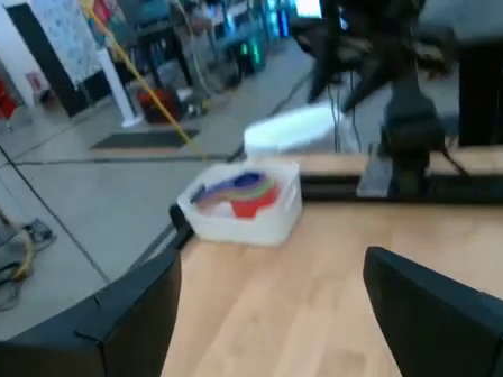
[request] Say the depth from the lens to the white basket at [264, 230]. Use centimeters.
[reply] ~57.7 centimeters
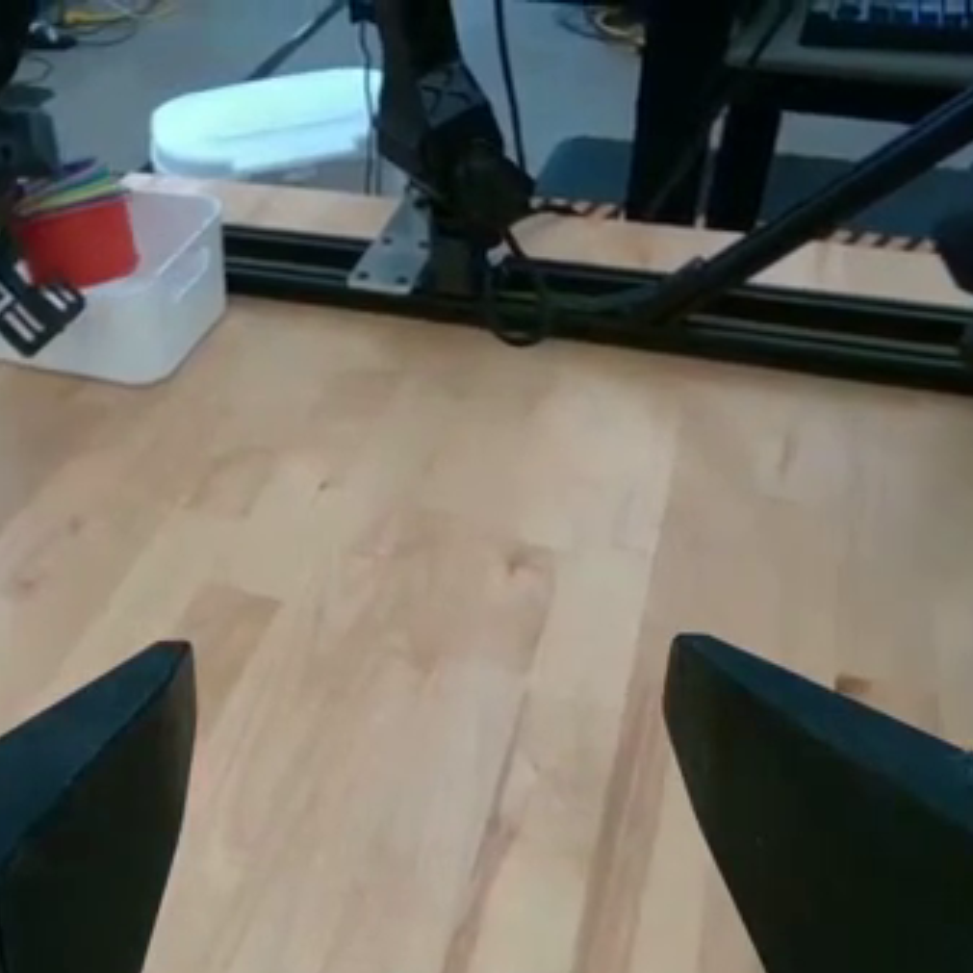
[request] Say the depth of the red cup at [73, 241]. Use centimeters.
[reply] ~57.3 centimeters
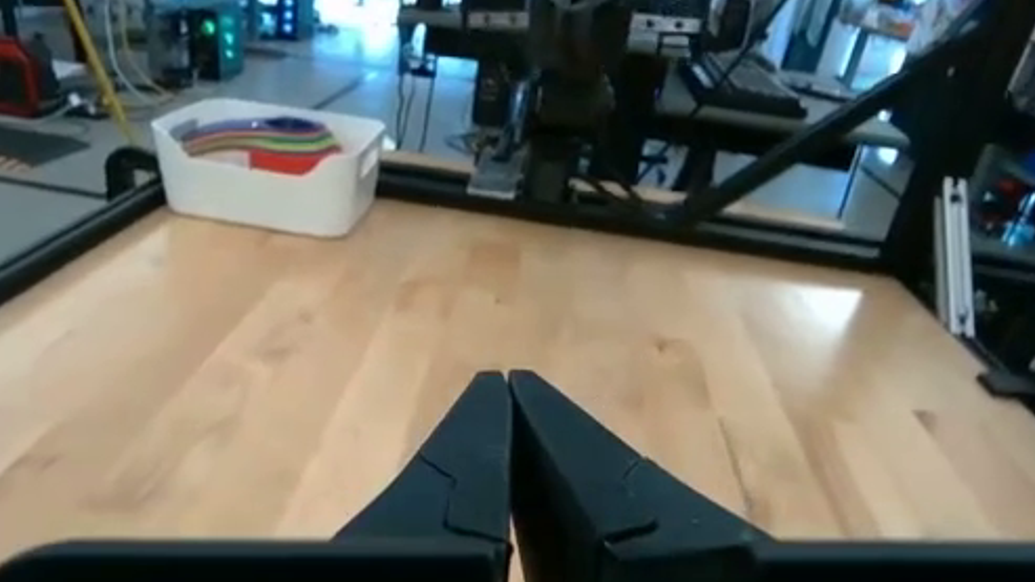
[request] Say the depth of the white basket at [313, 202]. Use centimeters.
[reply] ~60.7 centimeters
